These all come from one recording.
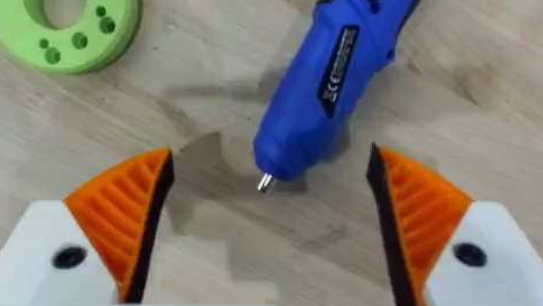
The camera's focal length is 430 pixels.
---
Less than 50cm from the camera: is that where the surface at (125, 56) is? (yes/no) Yes.
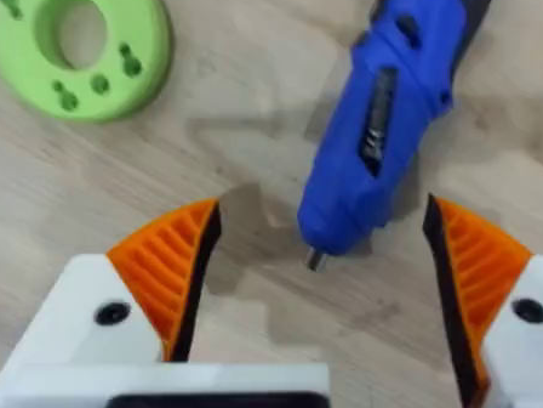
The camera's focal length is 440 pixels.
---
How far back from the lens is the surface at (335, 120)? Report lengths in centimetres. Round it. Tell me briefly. The z-distance from the camera to the surface at (335, 120) is 22cm.
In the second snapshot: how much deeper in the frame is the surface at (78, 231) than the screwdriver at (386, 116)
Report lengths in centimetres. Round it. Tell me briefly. Measured from the camera, the surface at (78, 231) sits behind the screwdriver at (386, 116) by 7cm.
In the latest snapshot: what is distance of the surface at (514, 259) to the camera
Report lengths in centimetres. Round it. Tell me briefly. Measured from the camera, the surface at (514, 259) is 14cm away.
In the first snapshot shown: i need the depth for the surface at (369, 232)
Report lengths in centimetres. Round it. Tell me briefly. The distance from the camera to the surface at (369, 232) is 29cm.
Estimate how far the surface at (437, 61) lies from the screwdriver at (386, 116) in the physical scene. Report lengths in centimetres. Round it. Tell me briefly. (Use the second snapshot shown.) The screwdriver at (386, 116) and the surface at (437, 61) sit about 4cm from each other.
